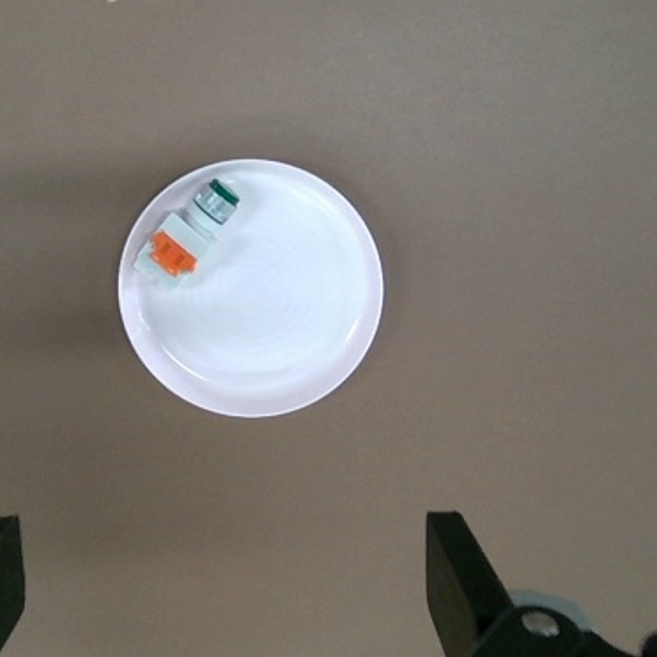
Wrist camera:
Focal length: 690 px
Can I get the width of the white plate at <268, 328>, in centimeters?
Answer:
roughly 18.3 centimeters
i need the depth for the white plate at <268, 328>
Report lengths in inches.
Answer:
roughly 19.6 inches
